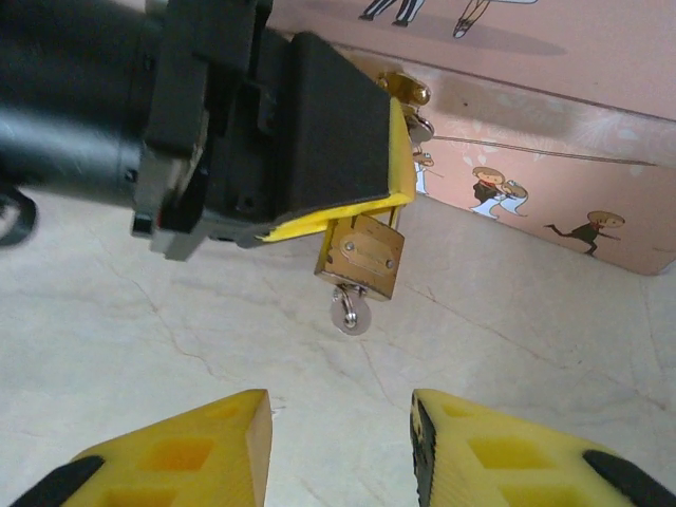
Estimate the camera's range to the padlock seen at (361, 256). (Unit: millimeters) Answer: 149
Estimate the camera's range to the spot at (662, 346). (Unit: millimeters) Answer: 169
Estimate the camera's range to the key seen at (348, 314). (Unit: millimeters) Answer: 149
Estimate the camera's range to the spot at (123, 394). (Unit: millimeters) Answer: 209
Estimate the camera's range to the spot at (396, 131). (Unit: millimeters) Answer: 137
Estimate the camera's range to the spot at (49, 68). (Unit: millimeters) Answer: 92
